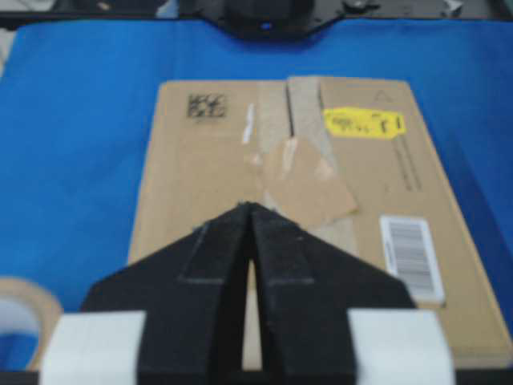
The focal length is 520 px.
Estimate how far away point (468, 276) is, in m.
0.297
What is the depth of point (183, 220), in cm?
32.5
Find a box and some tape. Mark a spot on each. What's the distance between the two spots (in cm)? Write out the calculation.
Box: pixel (358, 176), depth ≈ 35.0 cm
Tape: pixel (30, 310), depth ≈ 35.6 cm
Difference across the image ≈ 24.1 cm
Depth difference = 35.6 - 35.0 = 0.6 cm
Distance = √(difference across the image² + depth difference²) = √(24.1² + 0.6²) = 24.1 cm
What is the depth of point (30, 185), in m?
0.493
